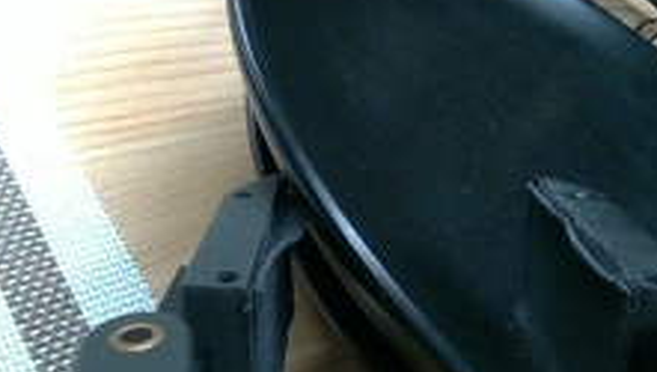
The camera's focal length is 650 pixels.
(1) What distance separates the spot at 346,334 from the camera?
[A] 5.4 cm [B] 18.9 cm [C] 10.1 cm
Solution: C
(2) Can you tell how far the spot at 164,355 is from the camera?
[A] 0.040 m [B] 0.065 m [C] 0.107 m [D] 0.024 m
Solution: B
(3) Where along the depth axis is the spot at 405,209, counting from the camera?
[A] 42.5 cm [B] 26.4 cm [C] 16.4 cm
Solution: C
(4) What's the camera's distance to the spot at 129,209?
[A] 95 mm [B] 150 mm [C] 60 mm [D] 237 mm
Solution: B
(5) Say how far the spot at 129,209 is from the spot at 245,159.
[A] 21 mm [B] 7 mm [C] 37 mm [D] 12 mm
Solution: C
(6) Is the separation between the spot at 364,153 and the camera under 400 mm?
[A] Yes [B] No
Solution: A
